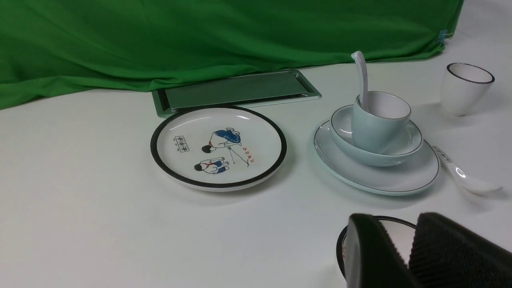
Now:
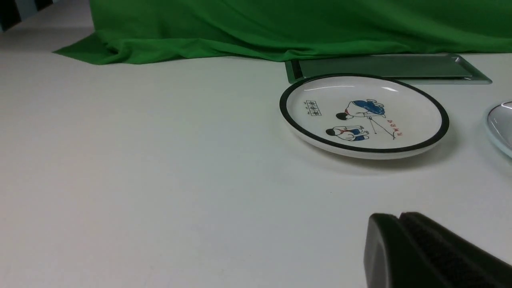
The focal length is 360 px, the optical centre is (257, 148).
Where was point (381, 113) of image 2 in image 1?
[238, 141]
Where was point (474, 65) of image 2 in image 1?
[309, 80]
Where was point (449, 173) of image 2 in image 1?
[288, 190]
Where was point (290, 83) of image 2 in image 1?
[158, 117]
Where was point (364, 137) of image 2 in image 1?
[225, 168]
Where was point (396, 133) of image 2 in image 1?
[249, 160]
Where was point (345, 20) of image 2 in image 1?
[201, 49]
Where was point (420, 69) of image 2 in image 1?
[268, 89]
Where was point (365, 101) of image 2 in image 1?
[224, 130]
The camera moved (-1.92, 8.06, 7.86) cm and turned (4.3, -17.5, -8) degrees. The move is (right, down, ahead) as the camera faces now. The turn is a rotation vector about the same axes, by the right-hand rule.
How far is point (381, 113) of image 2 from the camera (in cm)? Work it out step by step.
Match in image 1: (238, 141)
Lens distortion: small
Corrected for the turn = (238, 141) rotated by (-4.3, 17.5, 8) degrees = (349, 174)
Disparity in y = 174 - 113 = 61 px
Pixels from centre = 174 - 148 = 26 px
Depth = (focal length * move down - pixels from centre * move ahead) / disparity = (360 * 8.06 - 26 * 7.86) / 61 = (2901.6 - 204.36) / 61 = 2697.24 / 61 = 44.2 cm
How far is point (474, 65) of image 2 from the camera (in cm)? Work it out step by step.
Match in image 1: (309, 80)
Lens distortion: small
Corrected for the turn = (309, 80) rotated by (-4.3, 17.5, 8) degrees = (437, 119)
Disparity in y = 119 - 65 = 54 px
Pixels from centre = 119 - 148 = -29 px
Depth = (focal length * move down - pixels from centre * move ahead) / disparity = (360 * 8.06 - (-29) * 7.86) / 54 = (2901.6 - (-227.94)) / 54 = 3129.54 / 54 = 58.0 cm
